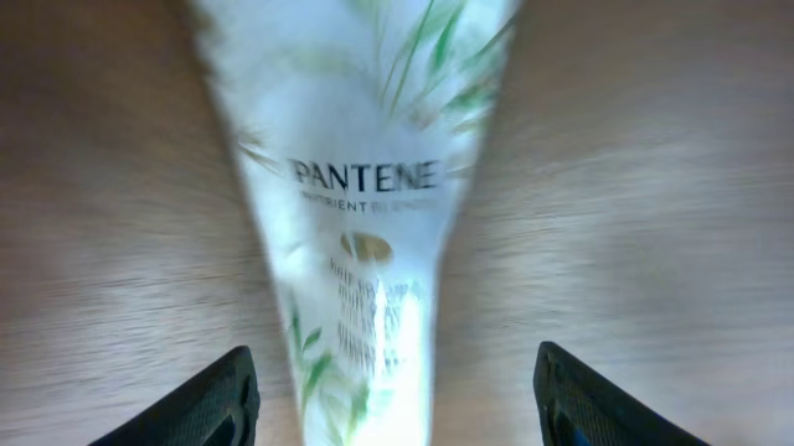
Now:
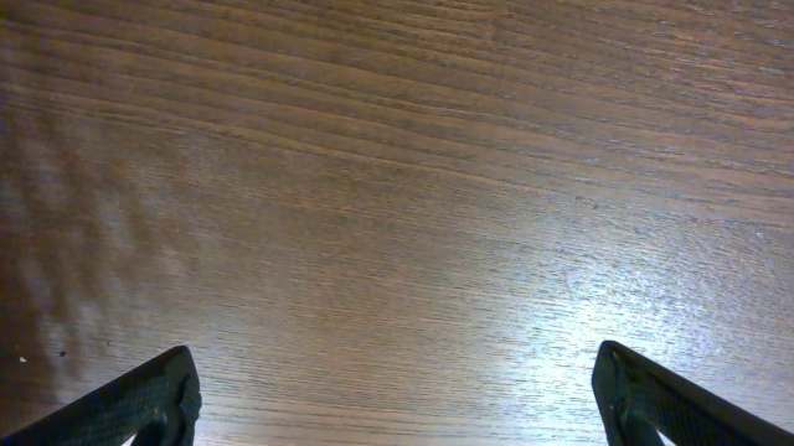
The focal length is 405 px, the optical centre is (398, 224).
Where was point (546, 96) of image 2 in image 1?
out of view
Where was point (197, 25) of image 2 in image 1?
out of view
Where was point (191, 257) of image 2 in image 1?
out of view
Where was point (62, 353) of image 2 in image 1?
out of view
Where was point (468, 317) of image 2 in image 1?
hidden
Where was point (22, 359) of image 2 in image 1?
out of view
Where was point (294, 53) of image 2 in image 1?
out of view
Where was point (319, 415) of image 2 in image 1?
hidden
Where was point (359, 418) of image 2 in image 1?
hidden
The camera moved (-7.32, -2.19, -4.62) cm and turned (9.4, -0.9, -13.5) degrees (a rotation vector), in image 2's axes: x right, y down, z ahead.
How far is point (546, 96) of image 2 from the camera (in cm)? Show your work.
Match in image 1: out of view, so can't triangulate
Depth ≈ 15.1 cm
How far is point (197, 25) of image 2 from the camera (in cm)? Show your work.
Match in image 1: out of view, so can't triangulate
Depth ≈ 14.3 cm
